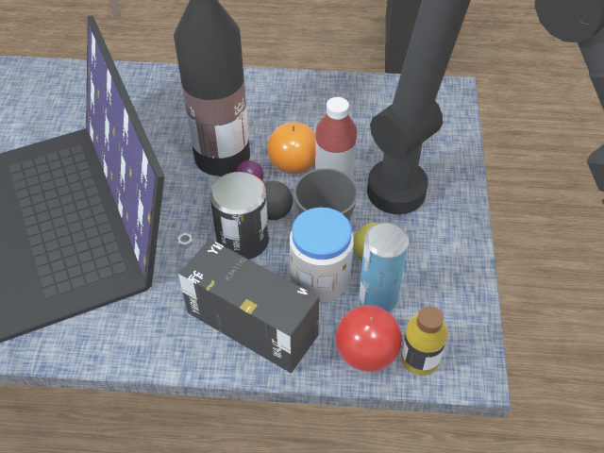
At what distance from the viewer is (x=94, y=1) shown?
9.454ft

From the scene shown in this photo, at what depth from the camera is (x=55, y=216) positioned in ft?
3.532

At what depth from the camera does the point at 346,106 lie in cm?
100.7

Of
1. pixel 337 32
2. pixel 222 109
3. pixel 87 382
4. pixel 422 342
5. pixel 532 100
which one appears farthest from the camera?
pixel 337 32

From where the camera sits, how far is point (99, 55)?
1.020 meters

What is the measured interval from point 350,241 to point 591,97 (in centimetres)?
190.0

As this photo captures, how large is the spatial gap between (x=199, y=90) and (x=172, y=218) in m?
0.198

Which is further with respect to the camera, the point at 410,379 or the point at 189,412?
the point at 189,412

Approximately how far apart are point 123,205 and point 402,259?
40.4 centimetres

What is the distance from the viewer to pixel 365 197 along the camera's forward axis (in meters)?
1.114

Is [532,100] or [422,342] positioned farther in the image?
[532,100]

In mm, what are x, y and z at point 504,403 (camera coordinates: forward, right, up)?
(909, 247, -216)

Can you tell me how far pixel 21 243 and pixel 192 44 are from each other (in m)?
0.374

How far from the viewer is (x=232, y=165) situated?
1.130 metres

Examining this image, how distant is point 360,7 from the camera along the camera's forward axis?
2854 mm

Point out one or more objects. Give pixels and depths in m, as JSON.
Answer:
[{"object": "bottle", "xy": [336, 139], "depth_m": 1.025}, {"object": "ball", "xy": [277, 200], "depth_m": 1.047}]

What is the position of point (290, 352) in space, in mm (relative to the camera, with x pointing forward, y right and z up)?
(892, -14, -151)

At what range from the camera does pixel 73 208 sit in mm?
1086
